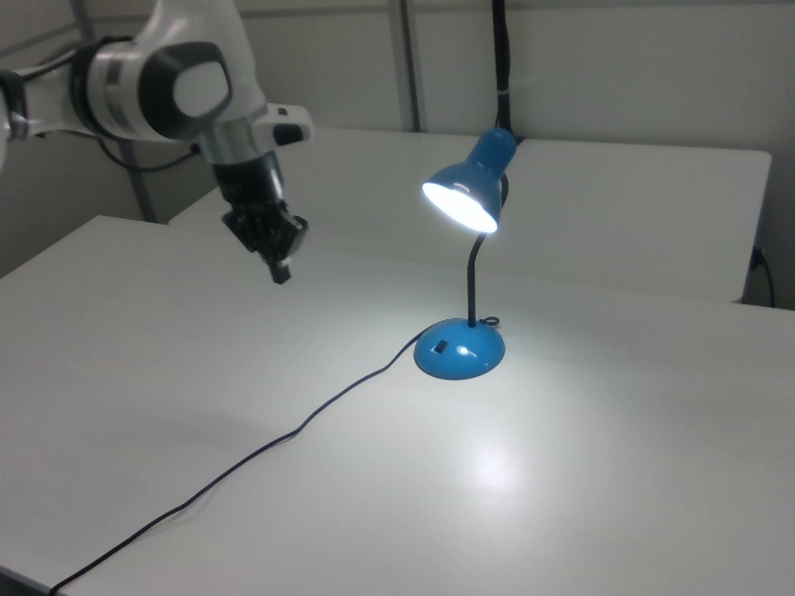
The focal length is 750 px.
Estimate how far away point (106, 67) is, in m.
0.73
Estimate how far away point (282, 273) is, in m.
0.95
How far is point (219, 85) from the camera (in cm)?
75.5
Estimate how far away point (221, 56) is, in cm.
76.7
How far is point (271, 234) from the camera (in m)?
0.91
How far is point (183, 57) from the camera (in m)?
0.72
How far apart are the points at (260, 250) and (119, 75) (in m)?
0.29
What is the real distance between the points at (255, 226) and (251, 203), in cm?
5.6
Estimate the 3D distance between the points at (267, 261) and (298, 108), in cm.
19.6
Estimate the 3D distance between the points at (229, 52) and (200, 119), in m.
0.09
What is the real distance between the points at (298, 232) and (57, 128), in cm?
27.9
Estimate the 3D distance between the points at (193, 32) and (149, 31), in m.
0.04
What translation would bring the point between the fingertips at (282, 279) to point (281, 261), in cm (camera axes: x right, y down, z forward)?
0.3, -2.3, -2.7
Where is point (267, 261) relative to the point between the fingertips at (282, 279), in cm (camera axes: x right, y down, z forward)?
-1.5, -2.3, -2.4
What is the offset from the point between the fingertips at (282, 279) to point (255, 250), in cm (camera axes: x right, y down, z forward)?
-3.1, -3.7, -2.0
